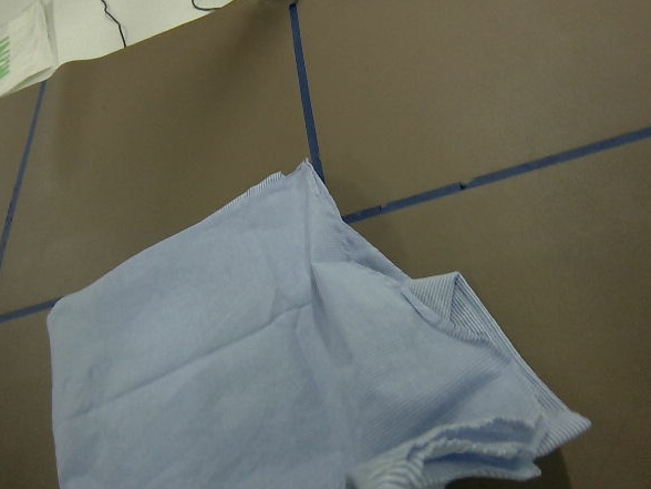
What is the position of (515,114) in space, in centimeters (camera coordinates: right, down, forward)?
(17.6, -12.0, 47.6)

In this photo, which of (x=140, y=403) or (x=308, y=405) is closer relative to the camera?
(x=308, y=405)

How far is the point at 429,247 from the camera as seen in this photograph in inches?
17.10

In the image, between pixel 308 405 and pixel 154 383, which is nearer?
pixel 308 405

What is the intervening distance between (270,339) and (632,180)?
320mm

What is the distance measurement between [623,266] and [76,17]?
112.4cm

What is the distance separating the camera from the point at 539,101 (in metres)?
0.475

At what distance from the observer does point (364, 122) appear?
53.0 cm

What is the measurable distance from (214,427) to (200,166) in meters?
0.290

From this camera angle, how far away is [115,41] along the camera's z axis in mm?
971

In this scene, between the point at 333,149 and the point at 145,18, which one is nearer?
the point at 333,149

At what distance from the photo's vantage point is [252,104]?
0.599 meters

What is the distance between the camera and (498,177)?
1.468 feet

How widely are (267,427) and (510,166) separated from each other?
0.299m

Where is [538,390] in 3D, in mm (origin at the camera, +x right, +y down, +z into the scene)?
(144, 99, 346)

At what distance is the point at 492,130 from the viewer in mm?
475

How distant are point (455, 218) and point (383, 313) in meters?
0.111

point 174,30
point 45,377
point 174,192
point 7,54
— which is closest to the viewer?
point 45,377

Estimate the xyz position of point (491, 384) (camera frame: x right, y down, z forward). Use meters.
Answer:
(0.110, 0.093, 0.342)

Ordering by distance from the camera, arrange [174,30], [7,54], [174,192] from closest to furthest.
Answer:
[174,192], [174,30], [7,54]

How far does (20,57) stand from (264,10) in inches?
26.18

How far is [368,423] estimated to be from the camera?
14.03 inches

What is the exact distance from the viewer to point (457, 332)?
1.221ft
